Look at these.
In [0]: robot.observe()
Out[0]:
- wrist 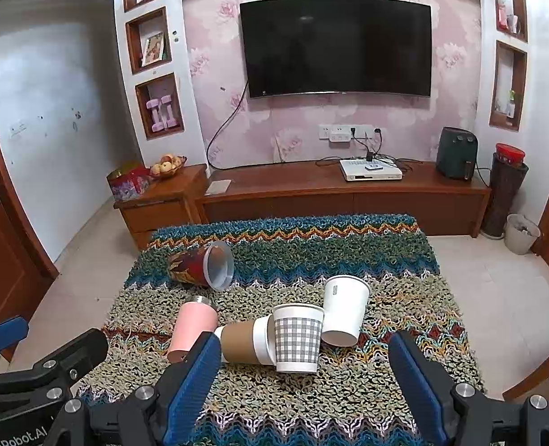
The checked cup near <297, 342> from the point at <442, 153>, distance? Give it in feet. Around 5.2 feet, point to point.
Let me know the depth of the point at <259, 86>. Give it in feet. It's 4.8 feet away.
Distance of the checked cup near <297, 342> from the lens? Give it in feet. That's 1.0 feet.
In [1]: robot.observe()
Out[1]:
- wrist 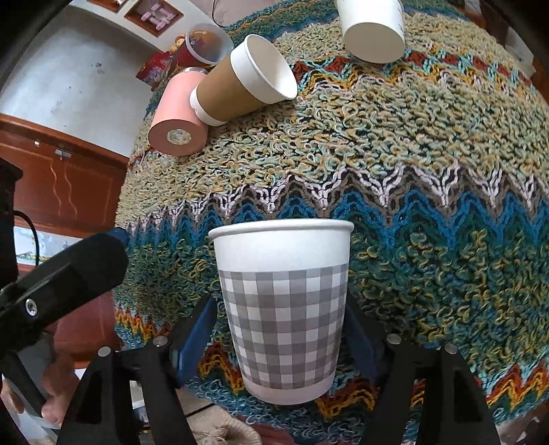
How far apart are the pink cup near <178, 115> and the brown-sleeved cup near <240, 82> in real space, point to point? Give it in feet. Around 0.2 feet.
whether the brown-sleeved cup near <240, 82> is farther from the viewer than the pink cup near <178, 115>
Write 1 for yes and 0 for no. 0
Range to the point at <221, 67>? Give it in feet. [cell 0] It's about 4.8 feet away.
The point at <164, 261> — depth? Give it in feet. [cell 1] It's 0.7 feet away.
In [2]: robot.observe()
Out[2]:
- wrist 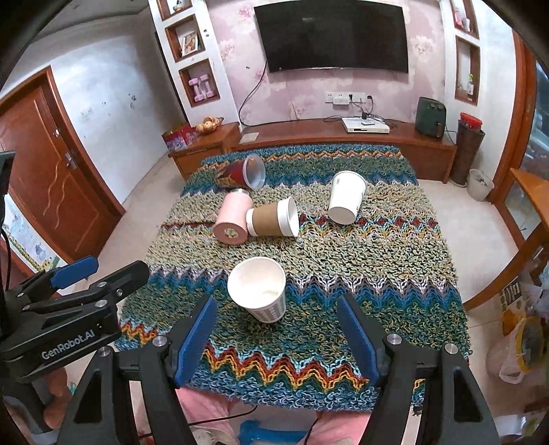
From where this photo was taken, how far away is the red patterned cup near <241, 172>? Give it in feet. That's 1.5 feet.
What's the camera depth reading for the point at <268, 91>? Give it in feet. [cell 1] 0.4 feet or so.
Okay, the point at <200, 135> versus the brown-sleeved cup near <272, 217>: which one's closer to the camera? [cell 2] Should be the brown-sleeved cup near <272, 217>.
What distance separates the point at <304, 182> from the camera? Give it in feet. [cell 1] It's 0.5 feet away.
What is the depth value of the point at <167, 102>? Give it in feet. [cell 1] Its depth is about 0.5 feet.
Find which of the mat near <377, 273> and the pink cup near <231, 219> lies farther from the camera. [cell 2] It's the pink cup.
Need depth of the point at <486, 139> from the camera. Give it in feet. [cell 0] The point at <486, 139> sits about 4.5 feet away.
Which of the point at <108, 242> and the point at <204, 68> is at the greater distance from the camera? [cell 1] The point at <204, 68>.
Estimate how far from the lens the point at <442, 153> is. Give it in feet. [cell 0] Approximately 4.7 feet.
